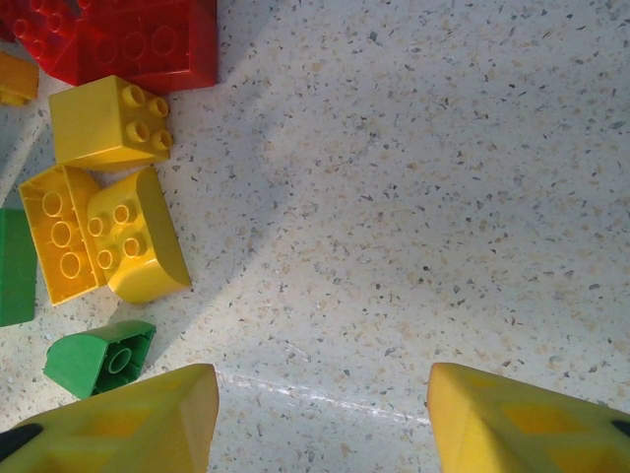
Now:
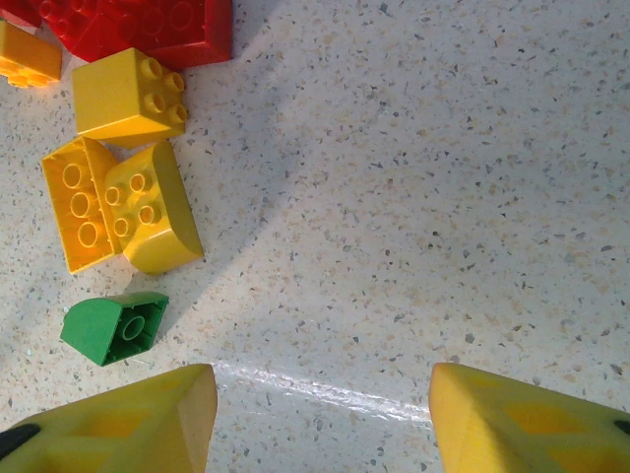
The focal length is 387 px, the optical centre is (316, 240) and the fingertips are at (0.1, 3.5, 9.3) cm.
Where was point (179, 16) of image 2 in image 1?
[162, 41]
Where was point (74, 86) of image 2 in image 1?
[52, 112]
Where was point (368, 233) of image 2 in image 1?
[358, 266]
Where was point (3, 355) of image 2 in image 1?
out of view
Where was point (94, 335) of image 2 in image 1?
[79, 370]
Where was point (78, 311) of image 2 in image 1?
[63, 346]
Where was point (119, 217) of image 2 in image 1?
[103, 248]
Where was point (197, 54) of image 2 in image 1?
[181, 80]
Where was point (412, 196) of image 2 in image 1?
[403, 230]
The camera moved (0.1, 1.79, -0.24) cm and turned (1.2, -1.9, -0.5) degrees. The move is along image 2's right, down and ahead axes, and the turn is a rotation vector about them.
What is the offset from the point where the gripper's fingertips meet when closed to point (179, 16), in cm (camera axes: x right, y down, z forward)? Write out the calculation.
Same point in image 1: (162, 41)
Lens distortion: small
With the camera's turn undone = (162, 41) rotated by (-1.2, 1.9, 0.5) degrees = (180, 52)
Parallax in y = 52 - 16 = 36 px
Pixels from centre = 52 - 240 = -188 px
Depth = (focal length * move down - pixels from centre * move ahead) / parallax = (387 * 1.79 - (-188) * (-0.24)) / 36 = (692.73 - 45.12) / 36 = 647.61 / 36 = 18.0 cm
Right of the camera ≈ -6.5 cm
Down from the camera ≈ -10.6 cm
Offset = (right, down, depth) - fingertips = (-6.5, -10.6, 18.0) - (0.1, 3.5, 9.3) = (-6.6, -14.1, 8.7) cm
Between the fingers? no
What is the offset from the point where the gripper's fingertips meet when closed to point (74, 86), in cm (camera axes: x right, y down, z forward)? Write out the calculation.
Same point in image 1: (52, 112)
Lens distortion: small
With the camera's turn undone = (52, 112) rotated by (-1.2, 1.9, 0.5) degrees = (73, 121)
Parallax in y = 121 - 86 = 35 px
Pixels from centre = 121 - 240 = -119 px
Depth = (focal length * move down - pixels from centre * move ahead) / parallax = (387 * 1.79 - (-119) * (-0.24)) / 35 = (692.73 - 28.56) / 35 = 664.17 / 35 = 19.0 cm
Right of the camera ≈ -12.1 cm
Down from the camera ≈ -7.7 cm
Offset = (right, down, depth) - fingertips = (-12.1, -7.7, 19.0) - (0.1, 3.5, 9.3) = (-12.2, -11.2, 9.7) cm
Between the fingers? no
